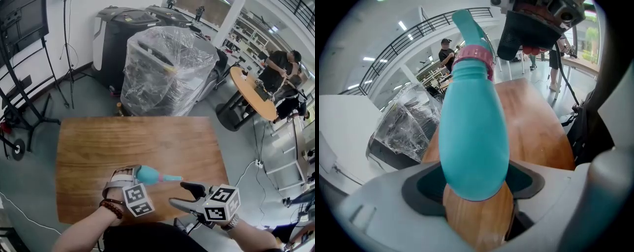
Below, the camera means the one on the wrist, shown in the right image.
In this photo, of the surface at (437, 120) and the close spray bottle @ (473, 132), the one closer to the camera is the close spray bottle @ (473, 132).
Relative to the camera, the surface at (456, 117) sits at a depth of 5 cm.
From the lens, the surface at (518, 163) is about 6 cm away.
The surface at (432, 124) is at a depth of 55 cm.
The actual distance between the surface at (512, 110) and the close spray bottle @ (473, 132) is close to 29 cm.
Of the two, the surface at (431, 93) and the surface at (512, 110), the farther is the surface at (431, 93).
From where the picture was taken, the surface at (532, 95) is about 29 cm away.
